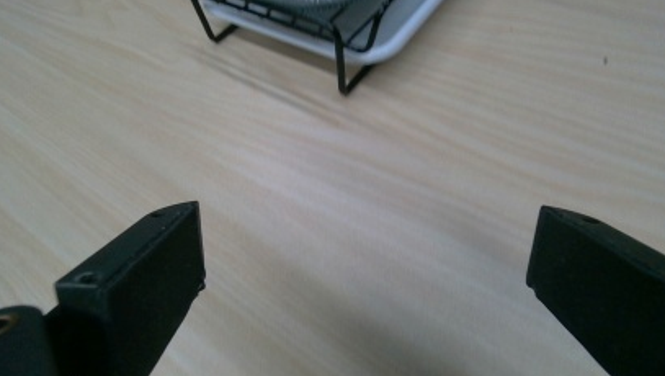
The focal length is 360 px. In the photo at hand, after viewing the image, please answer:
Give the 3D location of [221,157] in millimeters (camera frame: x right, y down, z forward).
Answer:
(-58, -16, 187)

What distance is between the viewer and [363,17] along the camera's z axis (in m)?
0.184

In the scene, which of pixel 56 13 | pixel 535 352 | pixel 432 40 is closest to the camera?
pixel 535 352

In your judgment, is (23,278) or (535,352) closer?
(535,352)

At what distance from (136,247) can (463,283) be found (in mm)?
120

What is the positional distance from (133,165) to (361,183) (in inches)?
4.83

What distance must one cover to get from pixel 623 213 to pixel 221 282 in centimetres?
17.4

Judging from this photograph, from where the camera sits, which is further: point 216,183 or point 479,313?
point 216,183

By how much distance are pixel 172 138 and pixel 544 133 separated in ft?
0.644

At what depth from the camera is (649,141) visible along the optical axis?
0.555 ft

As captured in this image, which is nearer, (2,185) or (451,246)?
(451,246)

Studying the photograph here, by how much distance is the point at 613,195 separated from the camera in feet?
0.514

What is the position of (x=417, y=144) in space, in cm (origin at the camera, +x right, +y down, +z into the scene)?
(4.3, -2.2, 18.0)

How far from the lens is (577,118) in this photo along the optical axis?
180mm

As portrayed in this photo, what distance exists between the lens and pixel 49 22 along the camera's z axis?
0.273 m

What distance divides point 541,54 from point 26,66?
33.8cm

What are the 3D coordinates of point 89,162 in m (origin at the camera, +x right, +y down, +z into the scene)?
(-0.134, -0.014, 0.193)

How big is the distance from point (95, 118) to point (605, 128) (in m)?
0.280

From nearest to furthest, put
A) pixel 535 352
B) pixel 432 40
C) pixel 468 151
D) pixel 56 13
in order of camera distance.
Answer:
pixel 535 352
pixel 468 151
pixel 432 40
pixel 56 13

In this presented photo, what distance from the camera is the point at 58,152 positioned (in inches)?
7.84

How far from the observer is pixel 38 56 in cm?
25.0

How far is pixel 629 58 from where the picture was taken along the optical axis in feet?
0.653

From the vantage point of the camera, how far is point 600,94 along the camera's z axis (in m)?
0.187
